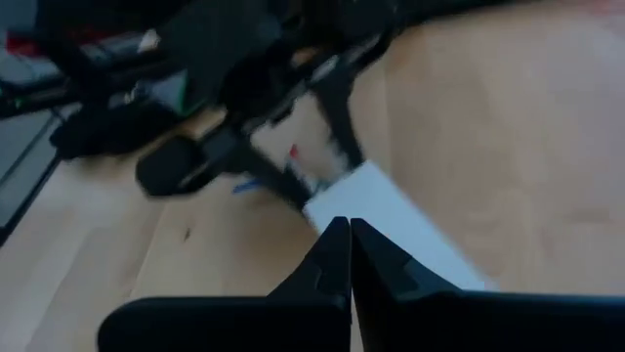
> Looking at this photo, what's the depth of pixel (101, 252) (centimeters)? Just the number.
29.9
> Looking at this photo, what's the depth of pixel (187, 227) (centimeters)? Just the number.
28.5
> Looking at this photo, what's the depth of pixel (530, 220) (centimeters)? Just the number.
20.2
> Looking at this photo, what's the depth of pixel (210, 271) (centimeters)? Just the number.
25.1
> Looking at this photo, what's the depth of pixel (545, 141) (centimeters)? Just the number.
22.9
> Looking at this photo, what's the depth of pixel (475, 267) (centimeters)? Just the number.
19.6
